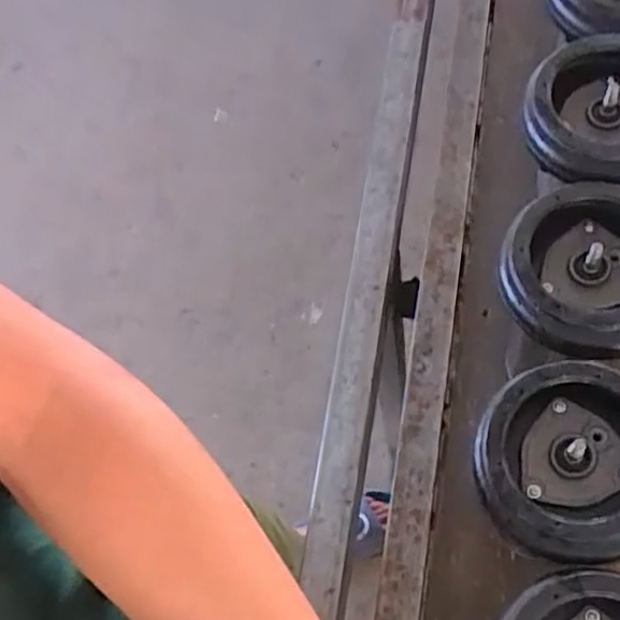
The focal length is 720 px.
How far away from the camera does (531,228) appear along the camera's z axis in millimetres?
469

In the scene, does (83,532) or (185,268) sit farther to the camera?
(185,268)

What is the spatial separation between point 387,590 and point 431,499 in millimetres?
83

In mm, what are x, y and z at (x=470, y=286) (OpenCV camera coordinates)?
(157, -22, 697)

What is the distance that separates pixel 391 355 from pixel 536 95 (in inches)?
18.12

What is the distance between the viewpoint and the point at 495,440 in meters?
0.43

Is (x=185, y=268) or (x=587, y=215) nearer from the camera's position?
(x=587, y=215)

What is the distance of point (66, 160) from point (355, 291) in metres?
1.39

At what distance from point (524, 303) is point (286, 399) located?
1.05 metres

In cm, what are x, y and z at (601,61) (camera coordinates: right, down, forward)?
(22.3, -18.7, 55.5)

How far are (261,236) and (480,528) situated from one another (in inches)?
43.11

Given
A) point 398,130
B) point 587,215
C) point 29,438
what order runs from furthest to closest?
point 398,130, point 587,215, point 29,438

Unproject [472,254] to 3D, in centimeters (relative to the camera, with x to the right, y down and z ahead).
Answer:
(16.3, -5.4, 71.8)

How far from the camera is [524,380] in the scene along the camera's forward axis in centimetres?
42.7

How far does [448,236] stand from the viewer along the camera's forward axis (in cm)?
69.7

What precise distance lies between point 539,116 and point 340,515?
34.3 centimetres

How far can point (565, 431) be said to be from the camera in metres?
0.43

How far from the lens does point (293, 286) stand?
1562 millimetres

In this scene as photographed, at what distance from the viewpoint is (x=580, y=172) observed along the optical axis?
505 mm

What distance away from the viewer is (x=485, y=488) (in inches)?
16.31

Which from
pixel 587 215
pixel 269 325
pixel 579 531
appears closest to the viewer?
pixel 579 531

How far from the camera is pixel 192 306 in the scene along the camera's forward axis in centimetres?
160.5
